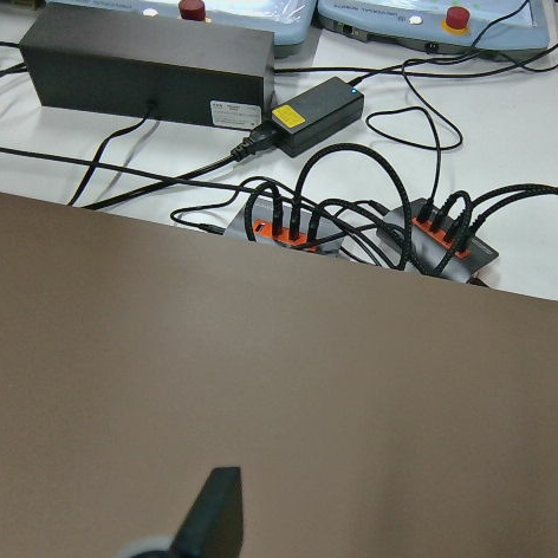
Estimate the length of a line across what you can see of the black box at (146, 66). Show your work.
Real size ≈ 9.3 cm
Edge pixels: (140, 116), (152, 18)
Apparent size = √((152 − 140)² + (116 − 18)²) = 99 px
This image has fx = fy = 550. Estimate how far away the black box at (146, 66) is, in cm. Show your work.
Distance = focal length × real size / apparent size = 550 × 9.3 / 99 = 51.7 cm
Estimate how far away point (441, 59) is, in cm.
66.8
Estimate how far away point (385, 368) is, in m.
0.348
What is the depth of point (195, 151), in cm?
52.8
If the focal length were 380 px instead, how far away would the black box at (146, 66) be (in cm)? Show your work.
Distance = focal length × real size / apparent size = 380 × 9.3 / 99 = 35.7 cm
